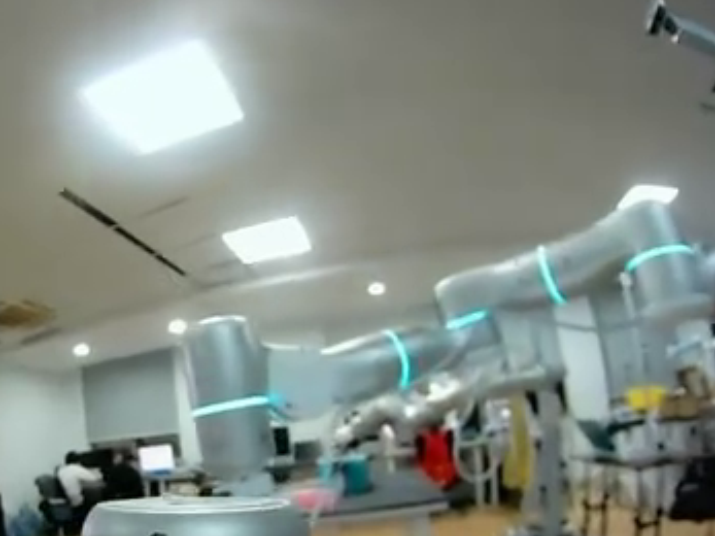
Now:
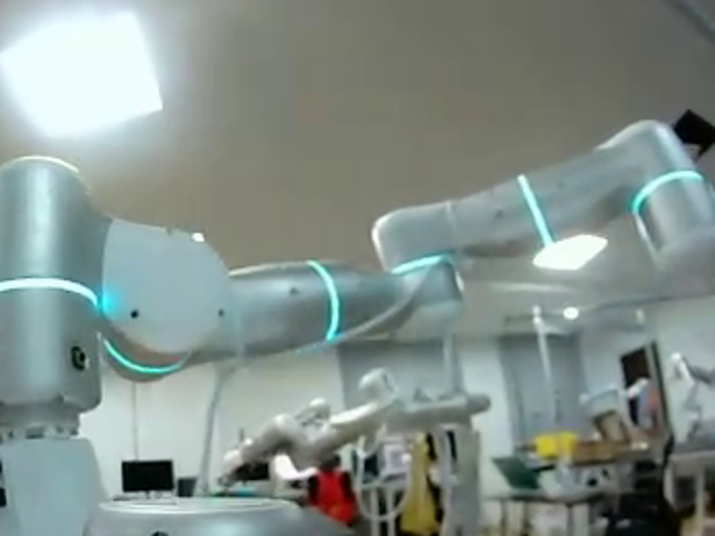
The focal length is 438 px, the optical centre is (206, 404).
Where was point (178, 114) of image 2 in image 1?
[257, 122]
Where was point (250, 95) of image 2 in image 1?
[321, 95]
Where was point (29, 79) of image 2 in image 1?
[115, 109]
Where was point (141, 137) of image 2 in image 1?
[227, 142]
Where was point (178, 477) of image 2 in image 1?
[296, 442]
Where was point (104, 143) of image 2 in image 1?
[193, 152]
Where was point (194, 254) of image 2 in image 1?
[317, 362]
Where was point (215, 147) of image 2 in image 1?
[297, 143]
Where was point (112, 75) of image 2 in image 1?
[192, 96]
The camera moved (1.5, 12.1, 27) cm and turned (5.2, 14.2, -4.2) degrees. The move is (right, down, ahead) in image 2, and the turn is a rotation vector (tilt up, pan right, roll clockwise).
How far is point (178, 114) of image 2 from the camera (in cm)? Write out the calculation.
Match in image 1: (257, 122)
Lens distortion: too large to triangulate
Estimated depth: about 181.3 cm
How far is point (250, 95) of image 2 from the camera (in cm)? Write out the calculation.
Match in image 1: (321, 95)
Lens distortion: too large to triangulate
Estimated depth: about 170.7 cm
